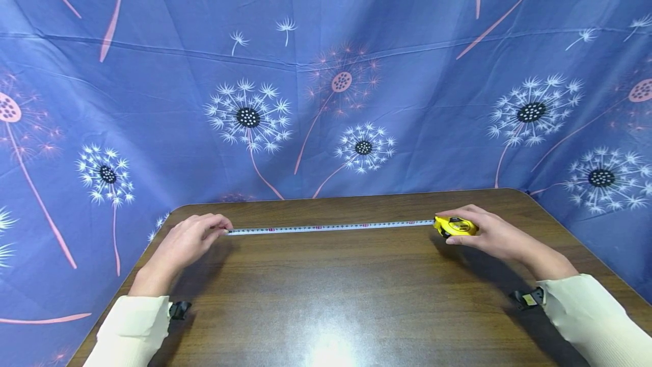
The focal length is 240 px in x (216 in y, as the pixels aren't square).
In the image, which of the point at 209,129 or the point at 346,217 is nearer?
the point at 209,129

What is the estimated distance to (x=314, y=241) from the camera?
566 millimetres

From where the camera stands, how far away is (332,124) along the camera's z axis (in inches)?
21.08

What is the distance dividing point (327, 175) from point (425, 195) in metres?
0.298

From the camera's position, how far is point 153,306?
1.126ft

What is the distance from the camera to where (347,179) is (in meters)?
0.641

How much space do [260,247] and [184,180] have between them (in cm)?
28.9

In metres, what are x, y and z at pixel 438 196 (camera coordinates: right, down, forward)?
(0.340, 0.039, 0.679)

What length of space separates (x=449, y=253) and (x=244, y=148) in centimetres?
53.7

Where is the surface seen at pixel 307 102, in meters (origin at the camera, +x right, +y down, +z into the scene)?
(-0.024, -0.179, 0.469)

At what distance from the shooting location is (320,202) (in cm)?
68.9

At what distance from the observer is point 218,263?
535 millimetres

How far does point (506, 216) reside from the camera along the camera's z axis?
603 millimetres

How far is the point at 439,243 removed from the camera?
539mm

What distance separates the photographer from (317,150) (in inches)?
22.64

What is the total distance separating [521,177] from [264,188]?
720 mm

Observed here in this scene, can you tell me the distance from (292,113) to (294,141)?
0.077 m

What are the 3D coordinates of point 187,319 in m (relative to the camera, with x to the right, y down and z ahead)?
(-0.247, 0.280, 0.440)

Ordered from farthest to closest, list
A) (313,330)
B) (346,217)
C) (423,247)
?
(346,217) → (423,247) → (313,330)

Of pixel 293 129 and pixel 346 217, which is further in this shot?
pixel 346 217

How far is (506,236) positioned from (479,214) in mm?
54

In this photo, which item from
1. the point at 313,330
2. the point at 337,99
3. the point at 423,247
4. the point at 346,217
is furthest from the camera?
the point at 346,217

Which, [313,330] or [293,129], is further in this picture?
[293,129]
